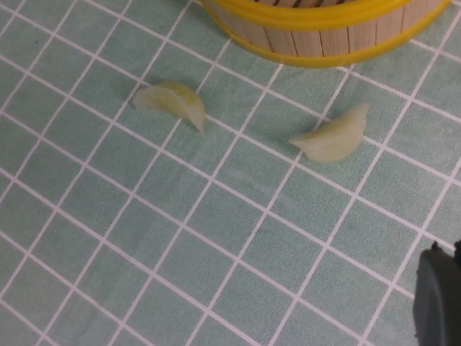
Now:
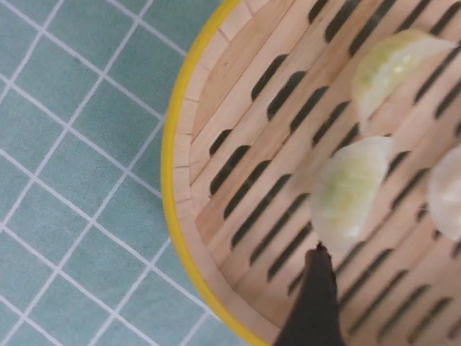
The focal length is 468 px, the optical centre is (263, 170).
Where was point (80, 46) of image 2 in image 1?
out of view
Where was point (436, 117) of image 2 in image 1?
out of view
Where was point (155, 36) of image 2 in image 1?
out of view
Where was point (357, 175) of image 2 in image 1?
out of view
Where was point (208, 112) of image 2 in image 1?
out of view
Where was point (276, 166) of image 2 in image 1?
out of view
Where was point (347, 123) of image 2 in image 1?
out of view
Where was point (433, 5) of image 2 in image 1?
out of view
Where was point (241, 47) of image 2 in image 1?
out of view
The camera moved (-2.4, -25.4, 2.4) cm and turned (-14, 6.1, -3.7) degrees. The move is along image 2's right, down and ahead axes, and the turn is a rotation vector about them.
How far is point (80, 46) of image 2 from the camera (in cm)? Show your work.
In image 1: out of view, so can't triangulate
Depth ≈ 30.8 cm
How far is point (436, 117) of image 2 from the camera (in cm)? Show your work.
In image 1: out of view, so can't triangulate
Depth ≈ 26.4 cm
